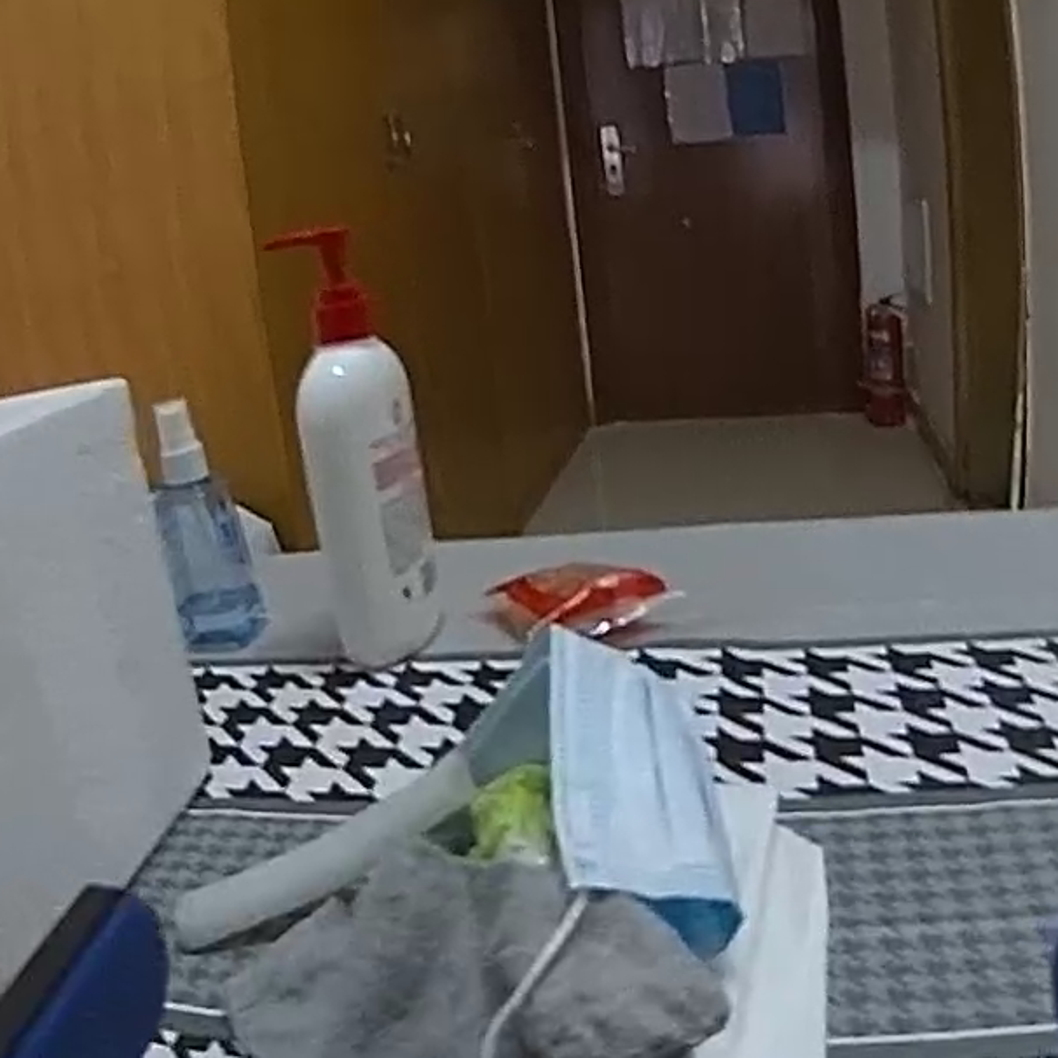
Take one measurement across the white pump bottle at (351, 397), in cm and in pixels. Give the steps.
Physical span ≈ 20.0 cm
Endpoints: (326, 229), (392, 662)
Span in the image = √((392 - 326)² + (662 - 229)²) = 438 px
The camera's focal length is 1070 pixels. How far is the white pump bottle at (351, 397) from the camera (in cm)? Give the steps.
Distance from the camera = focal length × physical span / span in the image = 1070 × 20.0 / 438 = 48.9 cm
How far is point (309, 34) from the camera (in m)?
1.609
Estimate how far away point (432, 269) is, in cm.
229.4
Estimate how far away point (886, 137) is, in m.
3.551
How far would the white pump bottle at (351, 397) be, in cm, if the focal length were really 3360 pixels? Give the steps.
Distance from the camera = focal length × physical span / span in the image = 3360 × 20.0 / 438 = 153.4 cm
